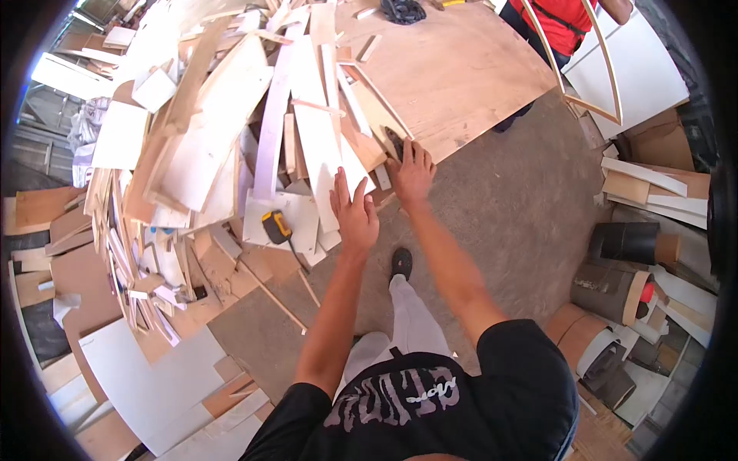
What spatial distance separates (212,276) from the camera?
2.156 feet

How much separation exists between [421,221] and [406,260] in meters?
0.80

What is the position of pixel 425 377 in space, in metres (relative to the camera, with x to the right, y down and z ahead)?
(0.098, 0.258, 0.320)

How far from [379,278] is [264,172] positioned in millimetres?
975

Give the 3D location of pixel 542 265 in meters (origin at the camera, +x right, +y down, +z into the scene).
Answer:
(1.235, 0.305, 1.303)

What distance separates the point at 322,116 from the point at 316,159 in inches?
4.60

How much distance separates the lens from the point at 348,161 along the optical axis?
0.57 metres

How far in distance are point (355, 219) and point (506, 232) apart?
1.25 m

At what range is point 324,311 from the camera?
397 millimetres

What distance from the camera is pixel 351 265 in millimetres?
451

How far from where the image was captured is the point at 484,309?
341mm

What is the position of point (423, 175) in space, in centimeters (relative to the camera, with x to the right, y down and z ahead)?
(13.5, -11.1, 54.4)

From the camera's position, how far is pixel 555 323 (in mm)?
1225

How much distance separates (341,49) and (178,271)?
0.98m

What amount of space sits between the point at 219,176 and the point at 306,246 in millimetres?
283

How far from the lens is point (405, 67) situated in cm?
63.0

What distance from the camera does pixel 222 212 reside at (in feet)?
1.48

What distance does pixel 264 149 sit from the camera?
53.7 centimetres
